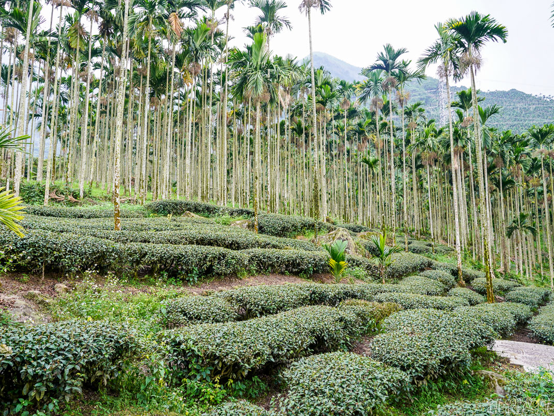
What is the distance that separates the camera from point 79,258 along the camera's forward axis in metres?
7.11

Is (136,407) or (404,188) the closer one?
(136,407)

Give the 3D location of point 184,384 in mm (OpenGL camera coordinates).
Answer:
(-1338, -2545, -4319)

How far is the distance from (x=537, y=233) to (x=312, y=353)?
115 ft

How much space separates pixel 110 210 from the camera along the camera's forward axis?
14297 mm

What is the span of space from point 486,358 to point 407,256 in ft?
38.8

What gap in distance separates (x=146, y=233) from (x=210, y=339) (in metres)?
6.37

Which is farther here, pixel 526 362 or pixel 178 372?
pixel 526 362

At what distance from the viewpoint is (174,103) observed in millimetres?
28541

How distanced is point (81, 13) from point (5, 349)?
2097 cm

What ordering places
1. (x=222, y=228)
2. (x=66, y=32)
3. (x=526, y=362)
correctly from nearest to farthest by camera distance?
(x=526, y=362) → (x=222, y=228) → (x=66, y=32)

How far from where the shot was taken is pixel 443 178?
44176 millimetres

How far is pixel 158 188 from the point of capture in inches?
987

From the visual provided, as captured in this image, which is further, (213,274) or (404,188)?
(404,188)

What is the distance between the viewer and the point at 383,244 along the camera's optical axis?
12375mm

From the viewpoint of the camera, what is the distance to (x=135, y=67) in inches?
853

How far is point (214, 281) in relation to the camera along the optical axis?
9.43 meters

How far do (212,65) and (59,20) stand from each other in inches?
361

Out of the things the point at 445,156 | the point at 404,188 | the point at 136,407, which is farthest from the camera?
the point at 404,188

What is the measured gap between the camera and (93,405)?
3609mm

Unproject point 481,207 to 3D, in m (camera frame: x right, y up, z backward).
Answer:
(9.46, 0.01, -14.47)

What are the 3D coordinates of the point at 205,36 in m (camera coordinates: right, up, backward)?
(-4.67, 11.18, -19.62)

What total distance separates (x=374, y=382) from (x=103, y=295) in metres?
5.38
